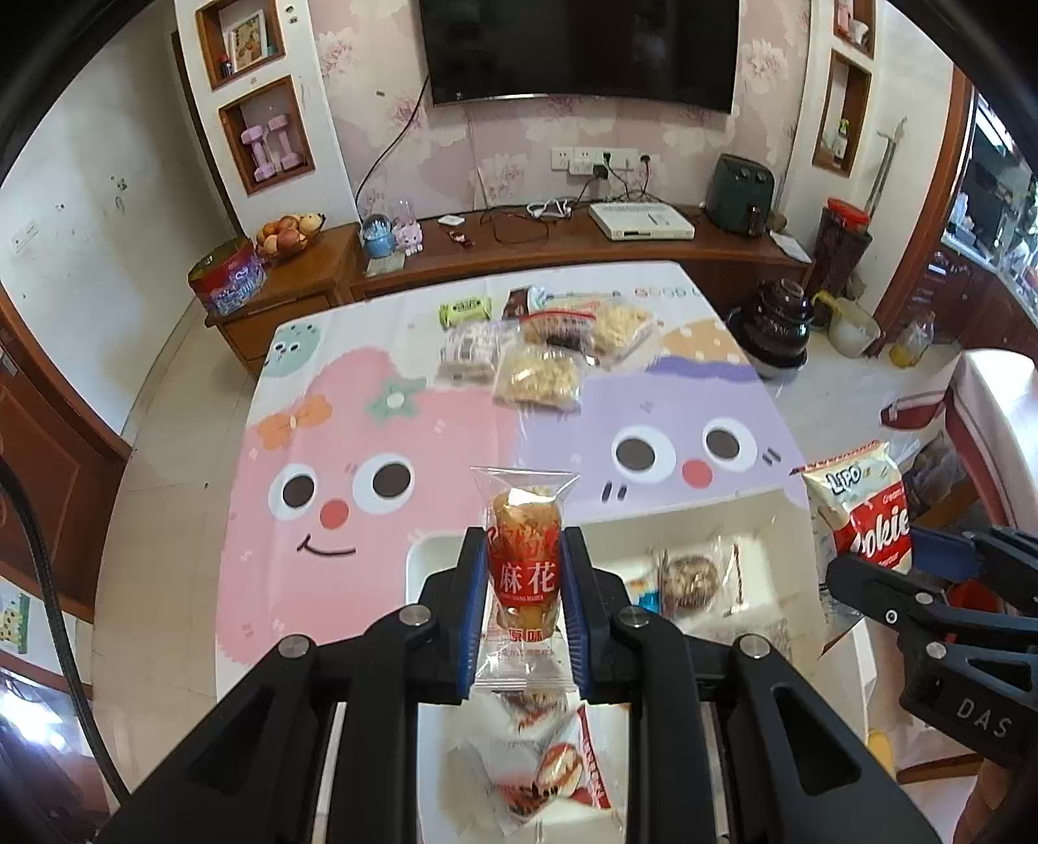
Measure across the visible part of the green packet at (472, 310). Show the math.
Real span ≈ 6.8 cm
Endpoints: (439, 318), (490, 306)
Apparent span = √((490 − 439)² + (318 − 306)²) = 52 px
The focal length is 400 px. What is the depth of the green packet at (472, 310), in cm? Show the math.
Distance from the camera = focal length × real span / apparent span = 400 × 6.8 / 52 = 52.3 cm
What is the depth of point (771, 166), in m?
1.158
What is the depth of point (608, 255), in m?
1.137
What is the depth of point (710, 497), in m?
0.349
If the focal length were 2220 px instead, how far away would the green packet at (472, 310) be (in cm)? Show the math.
Distance from the camera = focal length × real span / apparent span = 2220 × 6.8 / 52 = 290.3 cm
